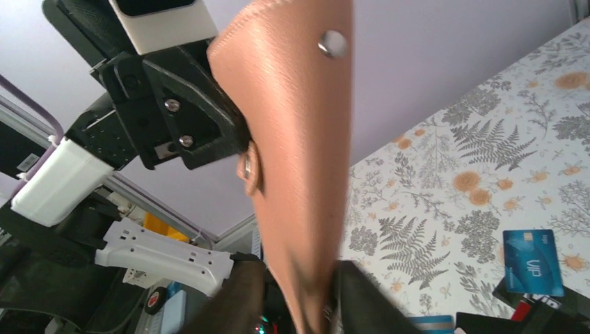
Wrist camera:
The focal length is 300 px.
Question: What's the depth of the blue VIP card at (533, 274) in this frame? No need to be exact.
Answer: 36cm

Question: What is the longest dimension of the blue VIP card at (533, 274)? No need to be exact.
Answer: 8cm

